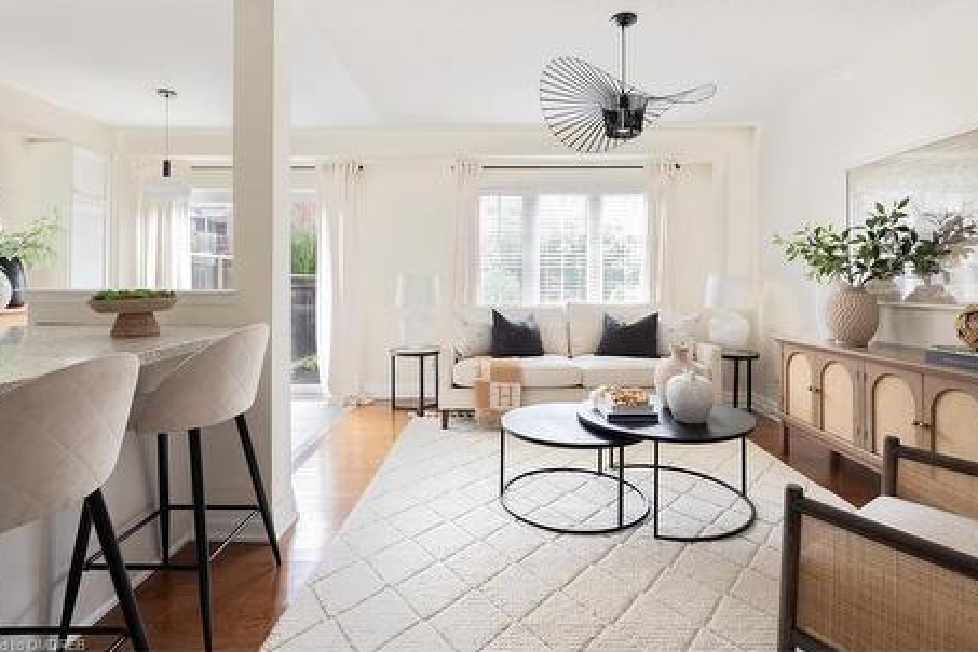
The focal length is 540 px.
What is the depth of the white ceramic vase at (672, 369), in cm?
274.7
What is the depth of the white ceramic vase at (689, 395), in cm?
244.1
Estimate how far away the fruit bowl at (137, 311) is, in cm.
197.0
